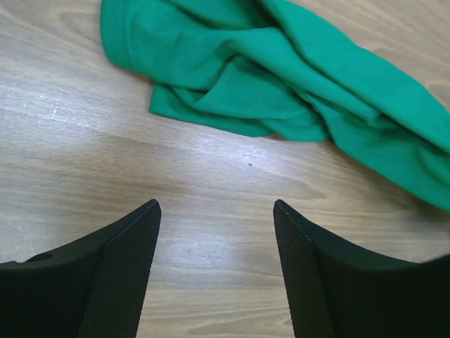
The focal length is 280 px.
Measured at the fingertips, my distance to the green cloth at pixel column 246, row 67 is four inches.
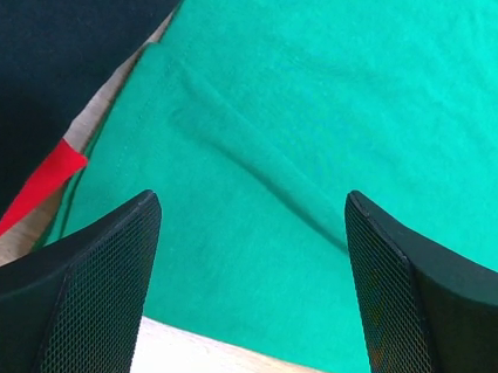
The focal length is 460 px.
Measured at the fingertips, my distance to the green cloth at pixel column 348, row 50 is seven inches.
